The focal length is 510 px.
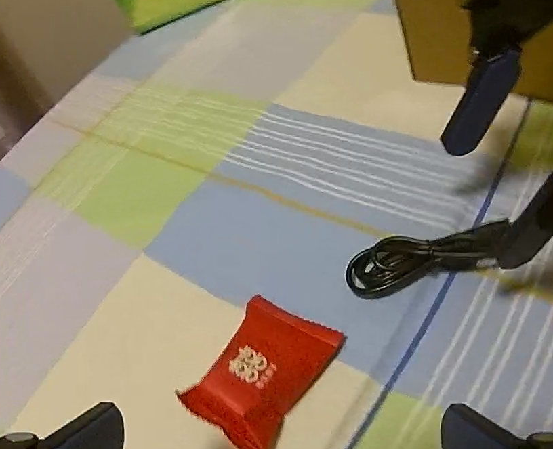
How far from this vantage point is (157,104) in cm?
42.6

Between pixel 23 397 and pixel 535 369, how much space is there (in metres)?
0.272

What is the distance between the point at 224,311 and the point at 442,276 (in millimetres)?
110

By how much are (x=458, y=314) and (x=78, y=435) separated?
0.166 metres

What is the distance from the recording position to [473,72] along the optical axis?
0.189 metres

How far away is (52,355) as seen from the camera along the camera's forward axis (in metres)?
0.273

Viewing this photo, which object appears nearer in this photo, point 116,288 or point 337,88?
point 116,288

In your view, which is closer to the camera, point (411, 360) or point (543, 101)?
point (411, 360)

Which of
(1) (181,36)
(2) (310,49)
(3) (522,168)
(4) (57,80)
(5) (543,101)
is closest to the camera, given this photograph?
(3) (522,168)

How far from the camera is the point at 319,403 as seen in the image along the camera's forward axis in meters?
0.205

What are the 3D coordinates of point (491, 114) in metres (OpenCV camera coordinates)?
(0.093, -0.050, 0.205)

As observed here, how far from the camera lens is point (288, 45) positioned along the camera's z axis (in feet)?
1.382

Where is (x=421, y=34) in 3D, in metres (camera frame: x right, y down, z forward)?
(0.092, -0.124, 0.300)

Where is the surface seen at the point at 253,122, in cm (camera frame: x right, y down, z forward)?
(-1.7, -7.3, 35.7)

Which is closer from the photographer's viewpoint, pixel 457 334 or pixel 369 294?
pixel 457 334

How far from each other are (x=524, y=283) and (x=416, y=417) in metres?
0.080

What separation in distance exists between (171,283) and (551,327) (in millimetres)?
198

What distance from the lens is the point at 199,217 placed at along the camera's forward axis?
30.8cm

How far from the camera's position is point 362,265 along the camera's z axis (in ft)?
0.767

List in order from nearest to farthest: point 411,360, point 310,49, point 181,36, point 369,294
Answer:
point 411,360, point 369,294, point 310,49, point 181,36

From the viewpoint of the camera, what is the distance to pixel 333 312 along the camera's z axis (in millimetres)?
233

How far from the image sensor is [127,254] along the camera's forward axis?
307 millimetres

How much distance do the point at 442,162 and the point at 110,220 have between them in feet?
0.719
